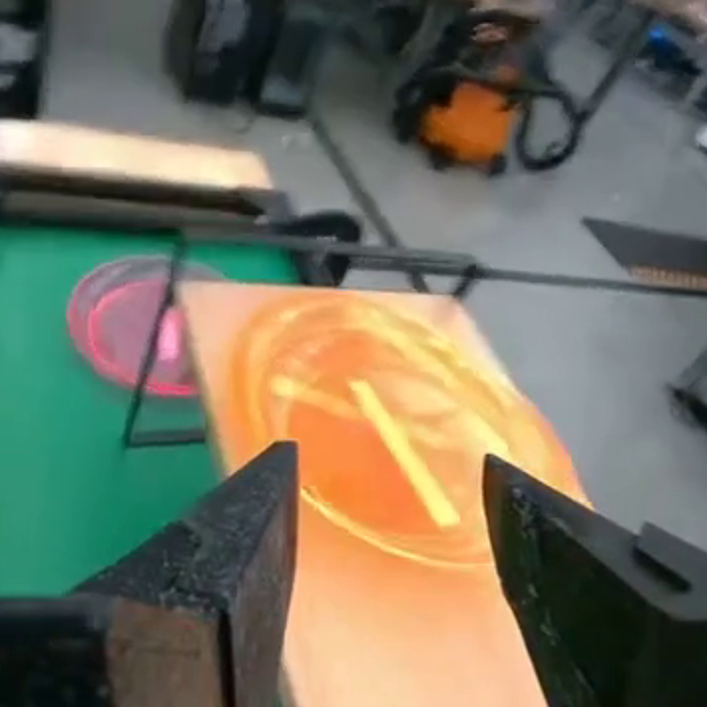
1. What depth would a depth sensor at the camera report for the orange plate at pixel <353, 371>? In centimetres, please.
32.5 cm
